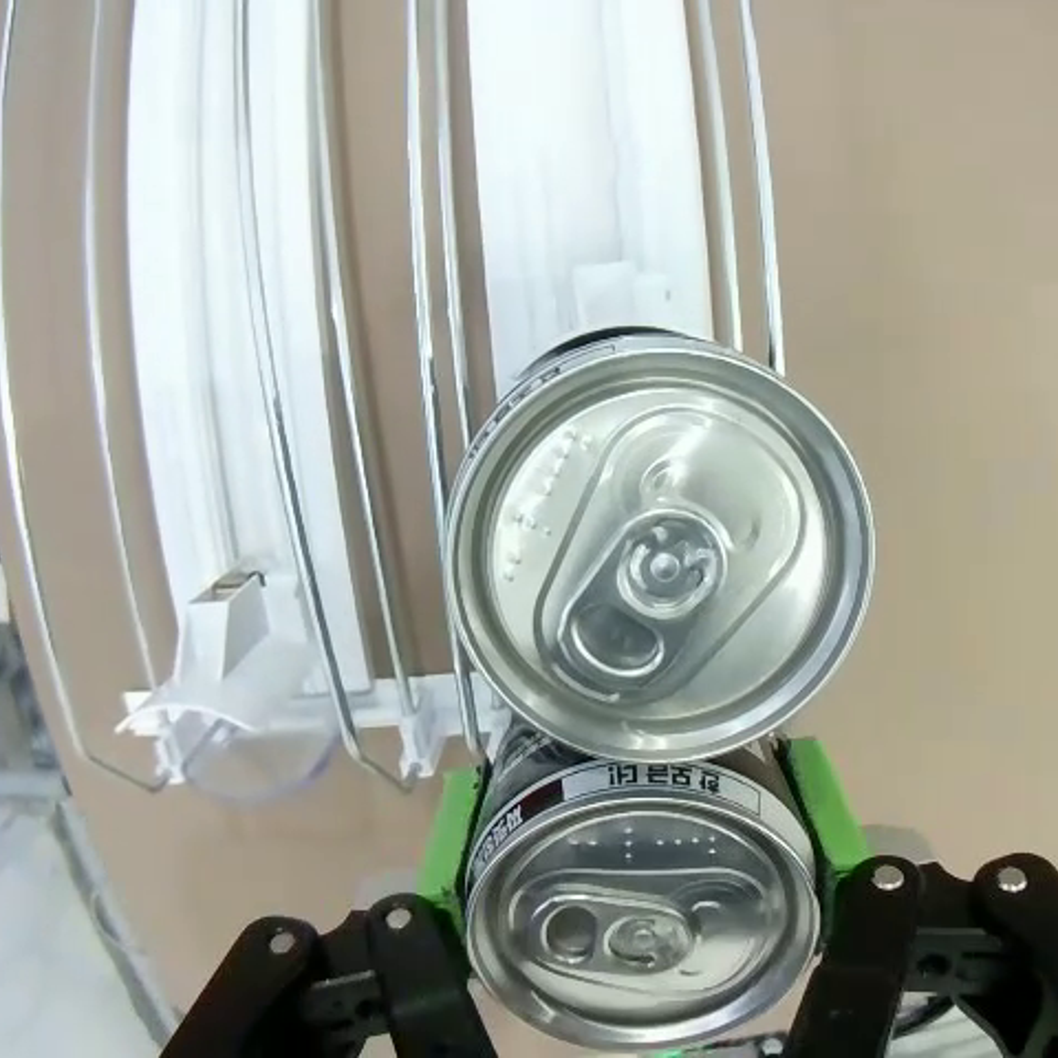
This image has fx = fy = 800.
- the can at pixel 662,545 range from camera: 10 cm
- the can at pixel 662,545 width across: 6 cm
